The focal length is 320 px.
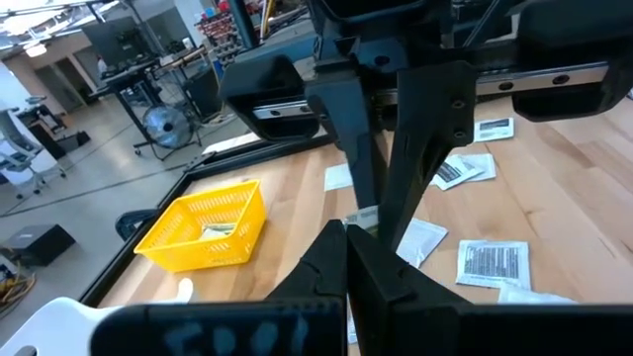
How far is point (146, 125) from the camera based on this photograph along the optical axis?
147.44 inches

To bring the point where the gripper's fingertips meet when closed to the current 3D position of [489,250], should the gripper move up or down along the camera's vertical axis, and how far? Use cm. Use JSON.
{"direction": "down", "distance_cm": 4.5}

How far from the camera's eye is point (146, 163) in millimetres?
3715

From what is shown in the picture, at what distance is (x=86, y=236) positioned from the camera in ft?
8.875

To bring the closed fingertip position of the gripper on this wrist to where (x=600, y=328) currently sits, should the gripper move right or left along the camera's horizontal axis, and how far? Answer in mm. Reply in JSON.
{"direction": "right", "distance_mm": 22}

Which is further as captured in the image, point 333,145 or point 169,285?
point 333,145

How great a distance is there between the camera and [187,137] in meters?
3.826

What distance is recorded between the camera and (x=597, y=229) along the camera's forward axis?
0.271m

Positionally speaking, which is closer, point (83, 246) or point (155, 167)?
point (83, 246)

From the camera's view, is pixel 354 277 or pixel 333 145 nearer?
pixel 354 277

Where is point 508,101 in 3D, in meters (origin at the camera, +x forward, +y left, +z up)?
(0.492, -0.294, 0.123)

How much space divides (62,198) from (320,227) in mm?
4450

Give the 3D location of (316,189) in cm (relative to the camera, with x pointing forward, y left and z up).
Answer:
(48.2, 0.3, -1.3)

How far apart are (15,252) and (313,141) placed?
124.81 inches

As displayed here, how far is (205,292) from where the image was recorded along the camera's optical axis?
38.0 cm

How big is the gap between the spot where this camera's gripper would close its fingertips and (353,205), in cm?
31.2

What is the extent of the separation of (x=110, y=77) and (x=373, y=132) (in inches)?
151.06

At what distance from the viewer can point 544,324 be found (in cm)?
3.6

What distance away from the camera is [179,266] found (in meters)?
0.414

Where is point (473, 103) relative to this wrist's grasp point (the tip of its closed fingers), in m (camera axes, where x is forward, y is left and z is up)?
(0.025, -0.055, 0.052)

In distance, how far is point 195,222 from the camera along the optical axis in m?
0.496

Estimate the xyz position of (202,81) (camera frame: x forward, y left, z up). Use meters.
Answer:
(3.956, 1.450, 1.230)

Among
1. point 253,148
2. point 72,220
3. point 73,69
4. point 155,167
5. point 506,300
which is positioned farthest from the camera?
point 73,69

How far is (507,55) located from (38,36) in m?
5.614

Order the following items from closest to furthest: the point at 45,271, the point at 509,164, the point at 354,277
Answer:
the point at 354,277 < the point at 509,164 < the point at 45,271

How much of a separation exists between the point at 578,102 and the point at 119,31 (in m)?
3.911

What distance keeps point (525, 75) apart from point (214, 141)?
3.628m
